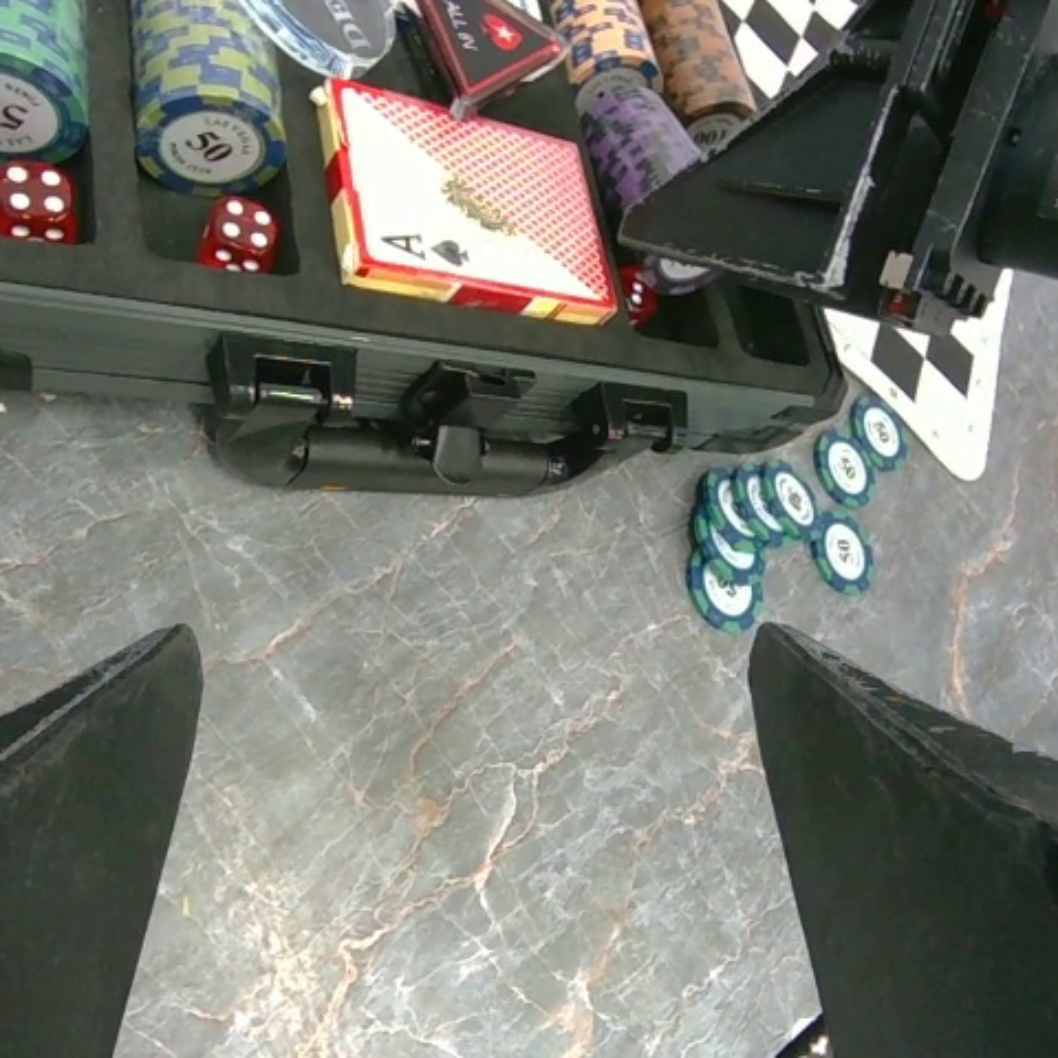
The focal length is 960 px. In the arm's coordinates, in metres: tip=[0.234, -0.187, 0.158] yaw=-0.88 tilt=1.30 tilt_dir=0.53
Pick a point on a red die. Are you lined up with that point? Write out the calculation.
Red die: at (241, 225)
Where the gripper would land, going straight down: (214, 768)
Error right in the picture ≈ -0.024 m (measured parallel to the ground, though from here the point appears right of the landing spot)
Error up in the picture ≈ 0.133 m
Picture right, in the arm's axes = (cos(yaw), sin(yaw)) = (cos(-0.88), sin(-0.88)) = (0.637, -0.771)
Picture up, in the arm's axes = (-sin(yaw), cos(yaw)) = (0.771, 0.637)
Move = error right × picture right + error up × picture up = -0.024 × (0.637, -0.771) + 0.133 × (0.771, 0.637) = (0.087, 0.103) m
Goal = tip + move = (0.234, -0.187) + (0.087, 0.103) = (0.321, -0.084) m
Length of the move = √(0.087² + 0.103²) = 0.135 m
Lined up (within 0.02 m)? 0.135 ≥ 0.02, so no
